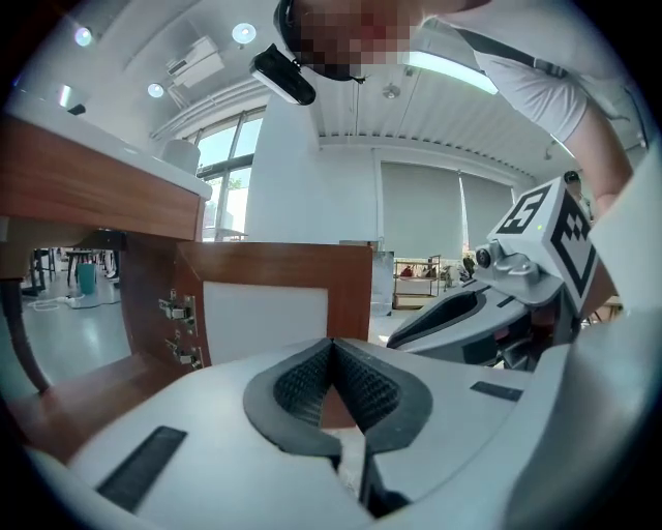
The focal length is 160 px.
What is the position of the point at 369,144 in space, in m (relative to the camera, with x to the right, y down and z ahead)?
(0.816, -2.530, 2.782)

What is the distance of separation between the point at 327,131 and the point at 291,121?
111.3cm

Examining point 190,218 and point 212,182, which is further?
point 212,182

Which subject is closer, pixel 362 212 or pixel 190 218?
pixel 190 218

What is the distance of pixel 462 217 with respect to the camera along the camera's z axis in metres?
2.801

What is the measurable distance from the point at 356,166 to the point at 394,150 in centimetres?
99.7

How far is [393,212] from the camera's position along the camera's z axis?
9.592 ft

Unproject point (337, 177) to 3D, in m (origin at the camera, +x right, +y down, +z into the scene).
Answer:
(0.132, -1.765, 2.952)

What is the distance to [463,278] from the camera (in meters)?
2.532

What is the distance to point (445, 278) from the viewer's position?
2604 mm

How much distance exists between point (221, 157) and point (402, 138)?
4.866m

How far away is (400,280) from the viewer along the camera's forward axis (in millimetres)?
2642

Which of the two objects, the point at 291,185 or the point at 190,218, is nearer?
the point at 190,218

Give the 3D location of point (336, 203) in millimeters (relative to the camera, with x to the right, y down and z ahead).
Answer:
(107, -1192, 2963)

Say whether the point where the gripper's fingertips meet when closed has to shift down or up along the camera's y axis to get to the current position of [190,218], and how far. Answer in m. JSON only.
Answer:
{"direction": "up", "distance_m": 0.128}

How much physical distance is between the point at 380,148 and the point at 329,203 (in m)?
1.735

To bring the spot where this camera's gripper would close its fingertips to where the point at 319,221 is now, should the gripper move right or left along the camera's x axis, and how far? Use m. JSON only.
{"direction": "left", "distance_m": 0.247}

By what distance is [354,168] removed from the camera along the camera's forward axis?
9.613 ft

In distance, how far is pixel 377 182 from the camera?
9.507 ft

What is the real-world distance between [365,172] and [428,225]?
5.599 feet

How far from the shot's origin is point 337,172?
2949mm

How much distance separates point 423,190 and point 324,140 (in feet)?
7.850

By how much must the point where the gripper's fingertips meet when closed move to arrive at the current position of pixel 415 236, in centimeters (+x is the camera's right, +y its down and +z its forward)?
(168.7, -59.9, 278.9)

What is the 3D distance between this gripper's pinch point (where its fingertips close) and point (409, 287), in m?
2.895

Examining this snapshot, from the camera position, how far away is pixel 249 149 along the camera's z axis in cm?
334.6

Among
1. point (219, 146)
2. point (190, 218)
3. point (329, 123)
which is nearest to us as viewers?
point (190, 218)

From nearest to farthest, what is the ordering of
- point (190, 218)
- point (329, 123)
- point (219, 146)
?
point (190, 218), point (329, 123), point (219, 146)
